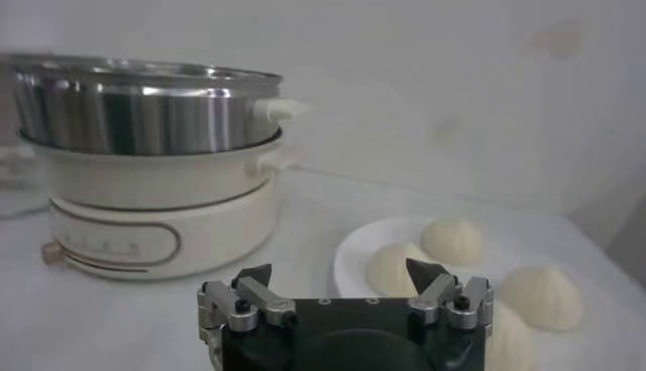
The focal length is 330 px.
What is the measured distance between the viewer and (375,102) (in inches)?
26.82

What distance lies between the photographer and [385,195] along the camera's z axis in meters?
0.674

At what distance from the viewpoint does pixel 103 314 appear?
327mm

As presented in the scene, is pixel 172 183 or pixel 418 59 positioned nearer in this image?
pixel 172 183

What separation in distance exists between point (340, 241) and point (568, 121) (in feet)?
1.600

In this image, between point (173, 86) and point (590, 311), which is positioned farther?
point (590, 311)

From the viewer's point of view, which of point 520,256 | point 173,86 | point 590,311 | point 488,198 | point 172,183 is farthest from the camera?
point 488,198

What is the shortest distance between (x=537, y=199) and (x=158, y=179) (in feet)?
2.239

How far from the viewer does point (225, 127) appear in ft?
1.108

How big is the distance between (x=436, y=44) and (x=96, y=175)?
0.587 meters

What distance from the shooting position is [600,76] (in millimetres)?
576

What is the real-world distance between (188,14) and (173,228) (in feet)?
1.985

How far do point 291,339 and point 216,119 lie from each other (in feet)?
0.818

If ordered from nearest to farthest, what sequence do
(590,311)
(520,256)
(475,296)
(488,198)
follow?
(475,296) < (590,311) < (520,256) < (488,198)

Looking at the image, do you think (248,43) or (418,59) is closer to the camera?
(418,59)

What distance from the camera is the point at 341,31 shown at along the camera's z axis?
66.3cm

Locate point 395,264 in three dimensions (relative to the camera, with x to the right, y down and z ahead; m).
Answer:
(0.083, 0.087, 0.398)

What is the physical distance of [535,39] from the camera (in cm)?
58.0

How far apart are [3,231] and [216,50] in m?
0.517

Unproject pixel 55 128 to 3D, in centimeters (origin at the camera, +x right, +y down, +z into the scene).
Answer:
(-24.6, -5.7, 29.8)

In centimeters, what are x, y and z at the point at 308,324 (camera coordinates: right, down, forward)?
(-0.8, 5.9, 14.8)

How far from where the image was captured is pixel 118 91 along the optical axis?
28.1 cm

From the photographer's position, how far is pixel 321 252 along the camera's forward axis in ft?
1.511
